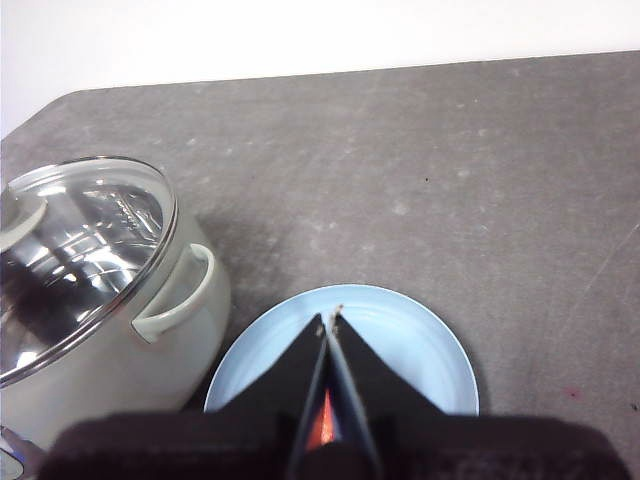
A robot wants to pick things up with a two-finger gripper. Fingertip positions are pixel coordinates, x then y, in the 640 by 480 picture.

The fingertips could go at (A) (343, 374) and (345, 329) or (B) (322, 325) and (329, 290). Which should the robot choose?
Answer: B

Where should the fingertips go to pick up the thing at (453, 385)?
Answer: [[341, 339], [350, 278]]

